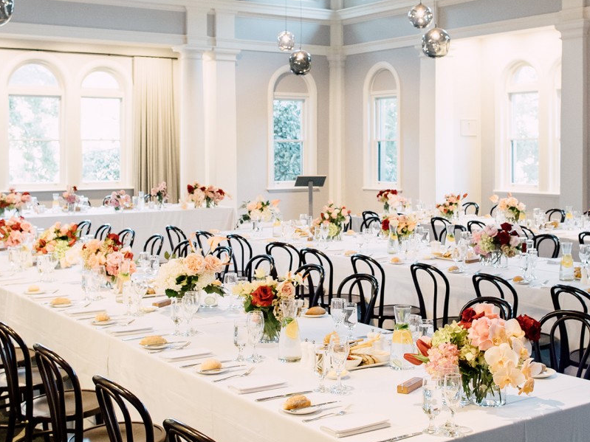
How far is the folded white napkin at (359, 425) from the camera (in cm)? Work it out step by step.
Edge pixels: (322, 431), (386, 418)
Real size ≈ 22.2 cm
Apparent size = √((386 - 322)² + (431 - 418)²) = 65 px
Focal length ≈ 840 px
Distance from the camera = focal length × real size / apparent size = 840 × 22.2 / 65 = 286.9 cm
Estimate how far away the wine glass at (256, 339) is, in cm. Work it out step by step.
Edge pixels: (255, 311), (257, 362)
Real size ≈ 22.2 cm
Apparent size = √((257 - 255)² + (362 - 311)²) = 51 px
Distance from the camera = focal length × real size / apparent size = 840 × 22.2 / 51 = 365.6 cm
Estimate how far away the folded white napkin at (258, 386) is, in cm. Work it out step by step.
Edge pixels: (233, 390), (285, 381)
Real size ≈ 20.9 cm
Apparent size = √((285 - 233)² + (390 - 381)²) = 53 px
Distance from the camera = focal length × real size / apparent size = 840 × 20.9 / 53 = 331.2 cm
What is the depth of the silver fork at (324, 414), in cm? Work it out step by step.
Edge pixels: (304, 418), (349, 408)
Real size ≈ 16.4 cm
Apparent size = √((349 - 304)² + (418 - 408)²) = 46 px
Distance from the camera = focal length × real size / apparent size = 840 × 16.4 / 46 = 299.5 cm
